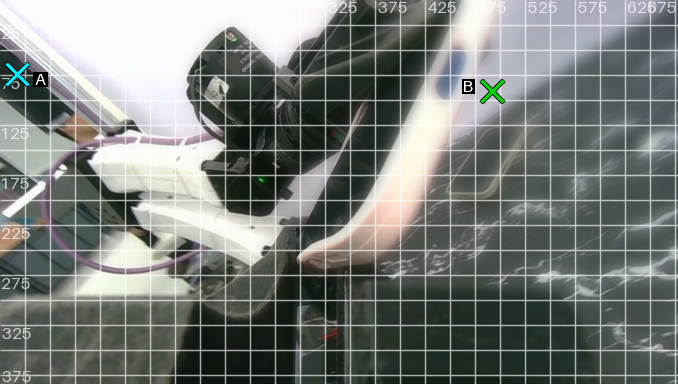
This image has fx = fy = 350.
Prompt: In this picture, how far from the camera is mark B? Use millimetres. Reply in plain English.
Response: Somewhere near 616mm.

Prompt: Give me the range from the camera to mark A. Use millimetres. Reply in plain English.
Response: Maybe 665mm.

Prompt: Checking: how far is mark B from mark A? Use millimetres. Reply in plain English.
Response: My estimate is 900mm.

